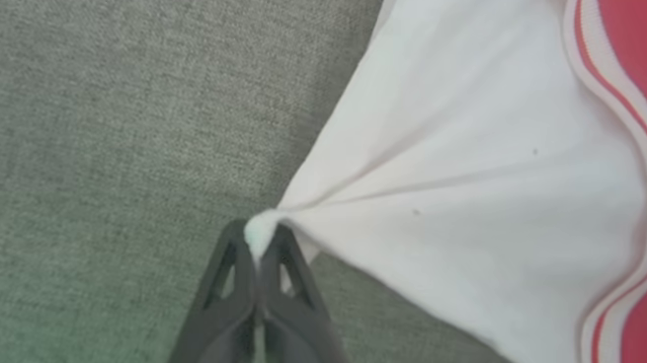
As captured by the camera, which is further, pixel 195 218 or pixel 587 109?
pixel 587 109

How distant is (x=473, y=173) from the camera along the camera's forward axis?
0.129 meters

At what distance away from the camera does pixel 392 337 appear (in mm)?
128

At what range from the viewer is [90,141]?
108mm

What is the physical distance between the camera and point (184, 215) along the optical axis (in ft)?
0.374

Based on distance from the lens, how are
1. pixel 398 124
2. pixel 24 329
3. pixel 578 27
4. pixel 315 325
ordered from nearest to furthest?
pixel 315 325 < pixel 24 329 < pixel 398 124 < pixel 578 27

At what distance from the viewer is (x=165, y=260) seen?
4.40 inches

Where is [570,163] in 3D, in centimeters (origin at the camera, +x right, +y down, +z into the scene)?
(6.5, -0.5, 13.6)

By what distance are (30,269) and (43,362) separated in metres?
0.020

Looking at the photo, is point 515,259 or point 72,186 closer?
point 72,186

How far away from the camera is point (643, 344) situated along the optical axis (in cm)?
14.2

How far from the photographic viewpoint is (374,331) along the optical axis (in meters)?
0.126

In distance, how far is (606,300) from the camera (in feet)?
0.454

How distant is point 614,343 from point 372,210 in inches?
3.04

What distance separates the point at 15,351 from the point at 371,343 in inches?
3.25

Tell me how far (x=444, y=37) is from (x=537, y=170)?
42 mm

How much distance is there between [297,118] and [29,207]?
0.068 meters

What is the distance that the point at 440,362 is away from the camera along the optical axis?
0.131m

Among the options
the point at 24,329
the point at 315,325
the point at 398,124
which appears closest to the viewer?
the point at 315,325

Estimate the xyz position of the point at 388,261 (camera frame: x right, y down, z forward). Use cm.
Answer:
(1.5, 1.9, 12.1)

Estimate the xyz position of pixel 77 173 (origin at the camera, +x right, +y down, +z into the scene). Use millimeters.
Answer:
(-57, -2, 107)

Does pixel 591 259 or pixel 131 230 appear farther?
pixel 591 259
